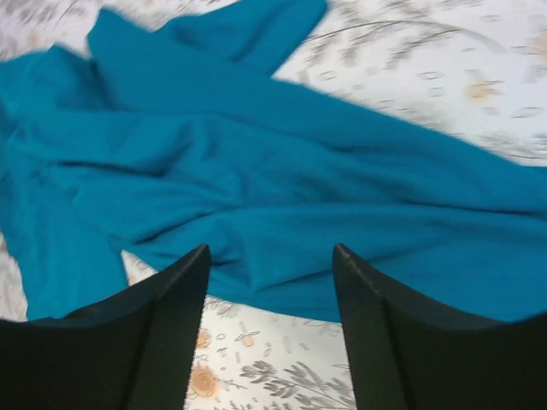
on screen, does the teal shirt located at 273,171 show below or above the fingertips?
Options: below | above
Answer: above
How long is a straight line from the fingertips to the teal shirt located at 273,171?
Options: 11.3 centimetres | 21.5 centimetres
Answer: 11.3 centimetres
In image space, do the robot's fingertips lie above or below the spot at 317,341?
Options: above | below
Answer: above
